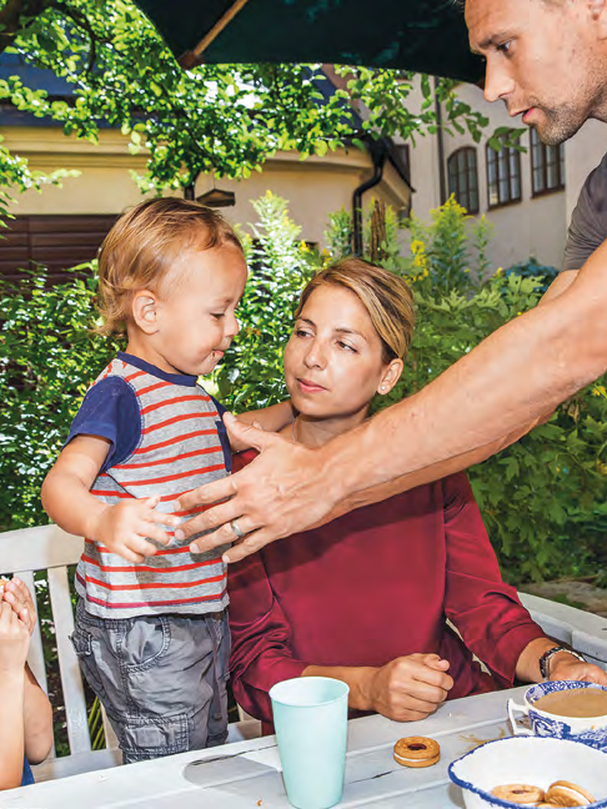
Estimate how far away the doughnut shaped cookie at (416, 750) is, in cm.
126.5
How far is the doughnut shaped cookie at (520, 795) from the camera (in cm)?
101.0
